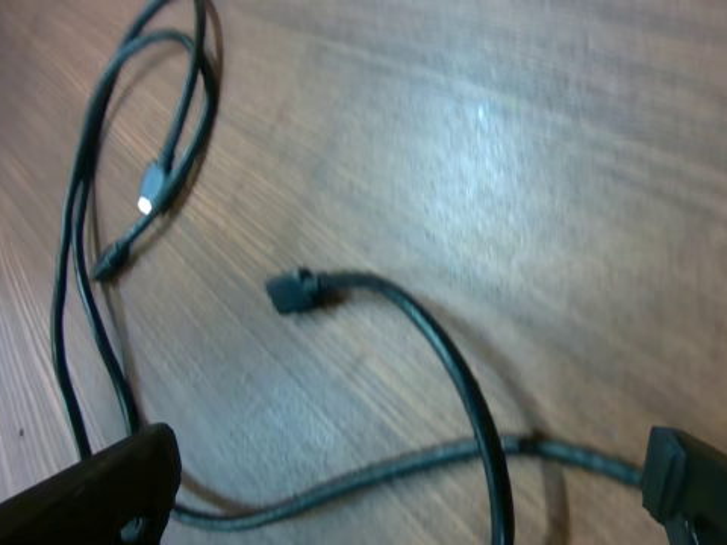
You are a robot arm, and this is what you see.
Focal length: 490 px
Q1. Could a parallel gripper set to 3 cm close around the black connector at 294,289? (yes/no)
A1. Yes

